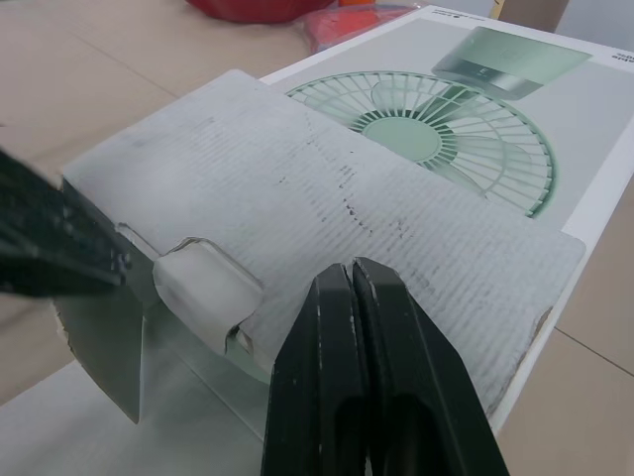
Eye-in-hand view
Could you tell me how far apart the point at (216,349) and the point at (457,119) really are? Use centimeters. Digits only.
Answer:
12.6
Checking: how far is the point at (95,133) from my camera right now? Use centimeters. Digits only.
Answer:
29.7
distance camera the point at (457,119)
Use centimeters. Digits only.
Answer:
15.6
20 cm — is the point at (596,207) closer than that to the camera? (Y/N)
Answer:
Y.
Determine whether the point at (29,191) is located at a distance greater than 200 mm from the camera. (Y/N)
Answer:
N.
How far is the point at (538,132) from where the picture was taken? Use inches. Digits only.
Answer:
5.9
